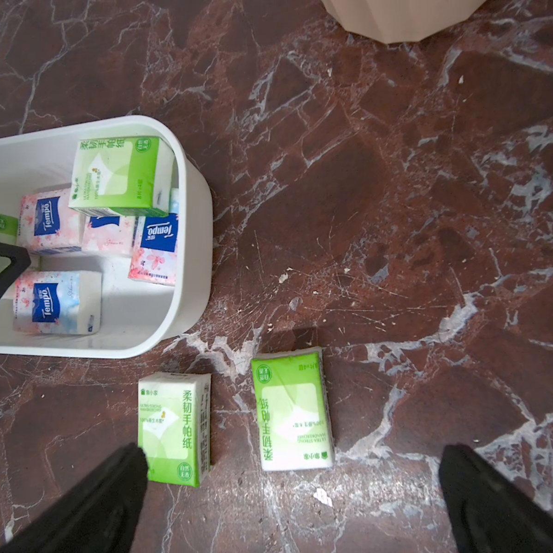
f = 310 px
Would the white storage box near (x=6, y=167) have to move rightward in the picture to reach its centre? -> yes
Which side edge of the frame is the white storage box near (x=6, y=167) closest to: left or right? -> left
